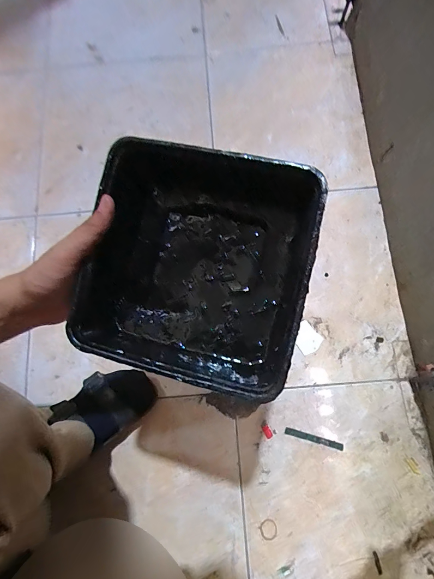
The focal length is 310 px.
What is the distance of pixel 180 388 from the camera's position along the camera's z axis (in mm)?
603

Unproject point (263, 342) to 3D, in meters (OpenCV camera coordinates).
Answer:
(0.046, 0.053, 0.315)

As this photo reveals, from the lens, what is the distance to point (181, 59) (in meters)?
0.77

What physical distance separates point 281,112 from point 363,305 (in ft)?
1.59

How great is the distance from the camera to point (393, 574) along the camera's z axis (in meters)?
0.53

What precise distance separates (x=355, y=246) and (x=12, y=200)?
78.3cm

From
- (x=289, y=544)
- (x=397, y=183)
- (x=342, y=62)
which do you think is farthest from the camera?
(x=342, y=62)

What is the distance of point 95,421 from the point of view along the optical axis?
1.780ft

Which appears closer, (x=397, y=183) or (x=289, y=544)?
(x=289, y=544)

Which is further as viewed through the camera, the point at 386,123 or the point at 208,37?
the point at 208,37

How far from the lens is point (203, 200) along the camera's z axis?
0.33m

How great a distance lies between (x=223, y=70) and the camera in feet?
2.64

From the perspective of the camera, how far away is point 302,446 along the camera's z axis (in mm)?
576

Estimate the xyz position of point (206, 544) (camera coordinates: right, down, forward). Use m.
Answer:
(-0.018, 0.448, 0.551)

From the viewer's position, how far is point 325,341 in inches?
24.27

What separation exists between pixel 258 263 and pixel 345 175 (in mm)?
507

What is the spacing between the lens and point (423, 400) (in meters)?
0.56

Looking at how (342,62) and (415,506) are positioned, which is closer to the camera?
(415,506)

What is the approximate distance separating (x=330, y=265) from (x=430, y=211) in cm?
19.2

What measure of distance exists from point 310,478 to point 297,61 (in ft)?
3.17

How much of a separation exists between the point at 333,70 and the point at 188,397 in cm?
85.1

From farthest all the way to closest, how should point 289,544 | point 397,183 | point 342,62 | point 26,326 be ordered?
point 342,62, point 397,183, point 289,544, point 26,326

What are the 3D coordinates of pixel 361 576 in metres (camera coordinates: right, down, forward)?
(0.245, 0.487, 0.533)
